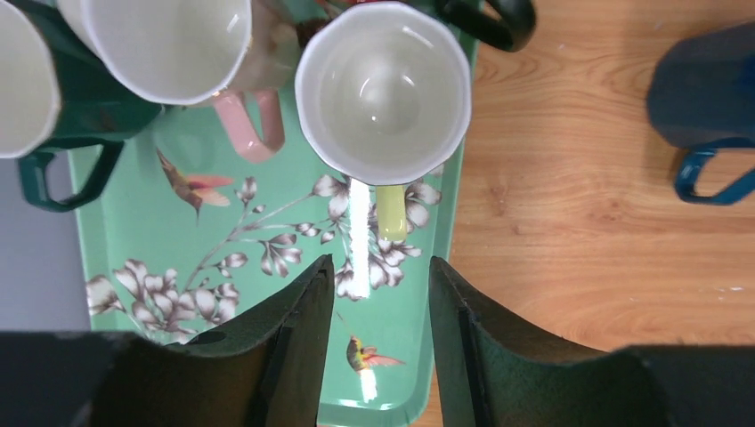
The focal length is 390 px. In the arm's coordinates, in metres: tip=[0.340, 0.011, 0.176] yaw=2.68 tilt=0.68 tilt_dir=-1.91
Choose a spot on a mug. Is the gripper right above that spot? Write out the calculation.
Mug: pixel (362, 132)
Where the gripper would land: (391, 225)
Error right in the picture ~ -0.017 m
Error up in the picture ~ 0.048 m
Picture right, in the arm's axes = (cos(yaw), sin(yaw)) = (cos(2.68), sin(2.68)) = (-0.895, 0.445)
Picture up, in the arm's axes = (-sin(yaw), cos(yaw)) = (-0.445, -0.895)
Move = error right * picture right + error up * picture up = -0.017 * (-0.895, 0.445) + 0.048 * (-0.445, -0.895) = (-0.006, -0.051) m
Goal = tip + move = (0.340, 0.011) + (-0.006, -0.051) = (0.334, -0.040) m
Length of the move = sqrt((-0.006)**2 + (-0.051)**2) = 0.051 m
Lined up (within 0.02 m)? 0.051 >= 0.02, so no
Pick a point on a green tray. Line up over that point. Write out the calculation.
Green tray: pixel (142, 235)
Where the gripper would land: (391, 225)
Error right in the picture ~ -0.223 m
Error up in the picture ~ -0.042 m
Picture right, in the arm's axes = (cos(yaw), sin(yaw)) = (cos(2.68), sin(2.68)) = (-0.895, 0.445)
Picture up, in the arm's axes = (-sin(yaw), cos(yaw)) = (-0.445, -0.895)
Move = error right * picture right + error up * picture up = -0.223 * (-0.895, 0.445) + (-0.042) * (-0.445, -0.895) = (0.218, -0.062) m
Goal = tip + move = (0.340, 0.011) + (0.218, -0.062) = (0.558, -0.051) m
Length of the move = sqrt(0.218**2 + (-0.062)**2) = 0.227 m
Lined up to begin with (within 0.02 m)? 0.227 >= 0.02, so no
